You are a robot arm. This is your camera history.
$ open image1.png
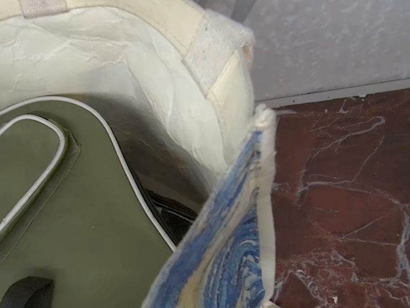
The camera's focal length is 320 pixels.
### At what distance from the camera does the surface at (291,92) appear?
51.0 centimetres

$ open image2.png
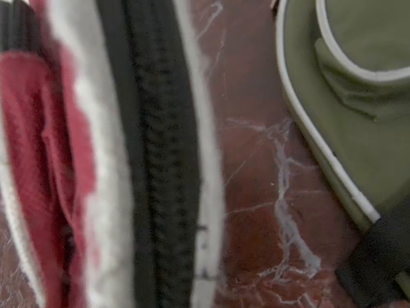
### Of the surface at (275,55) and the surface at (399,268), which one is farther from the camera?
the surface at (275,55)

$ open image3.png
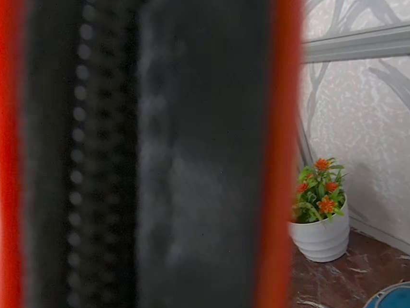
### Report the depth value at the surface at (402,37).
54.9 centimetres

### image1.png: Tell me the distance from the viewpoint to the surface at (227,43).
19.4 centimetres

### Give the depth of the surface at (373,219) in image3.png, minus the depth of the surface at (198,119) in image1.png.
57.3 centimetres

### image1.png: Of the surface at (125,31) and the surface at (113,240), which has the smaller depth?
the surface at (113,240)

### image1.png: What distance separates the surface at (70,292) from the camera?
20.7 centimetres

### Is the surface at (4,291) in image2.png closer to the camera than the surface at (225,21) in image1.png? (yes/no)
no

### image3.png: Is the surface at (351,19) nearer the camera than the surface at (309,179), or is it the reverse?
the surface at (351,19)

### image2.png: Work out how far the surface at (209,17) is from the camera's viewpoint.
26.4 centimetres

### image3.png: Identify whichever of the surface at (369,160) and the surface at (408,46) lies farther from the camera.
the surface at (369,160)

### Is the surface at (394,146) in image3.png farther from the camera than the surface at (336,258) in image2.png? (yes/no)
yes

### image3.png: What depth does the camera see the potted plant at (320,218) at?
68.4 centimetres

